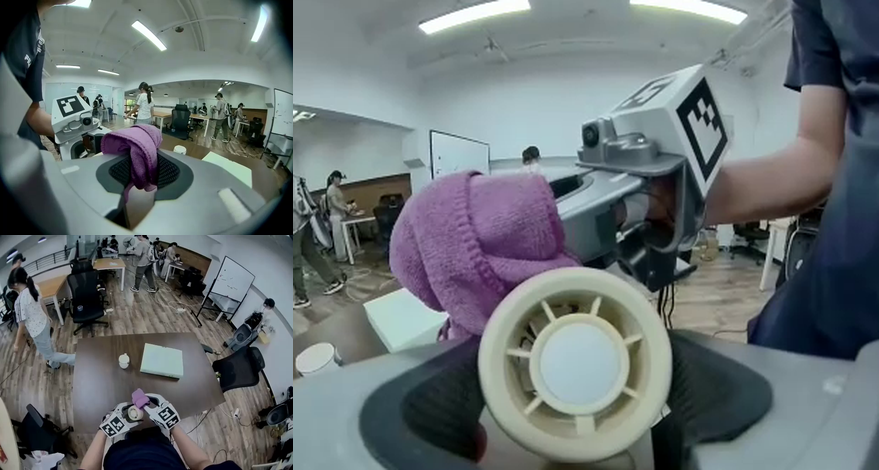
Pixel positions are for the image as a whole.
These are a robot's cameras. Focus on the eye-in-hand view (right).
how far away is the spot at (473, 106) from the camera in this shot
A rough figure will do. Answer: 278 centimeters
Please determine how far apart the spot at (489, 130) and the spot at (473, 106) are. A rough figure will do. Answer: 52 centimeters
Which has more distance from the camera: the small cream hand fan at (576, 363) or the spot at (489, 130)? Answer: the spot at (489, 130)
For the spot at (480, 148) and the spot at (694, 124), which is farther from the camera? Answer: the spot at (480, 148)
The spot at (694, 124) is how far from the small cream hand fan at (576, 363)? A rough figure will do. Answer: 13 centimeters
I'm wondering how far the spot at (502, 93) is from the spot at (736, 313). A rough figure will do. Answer: 409 centimeters
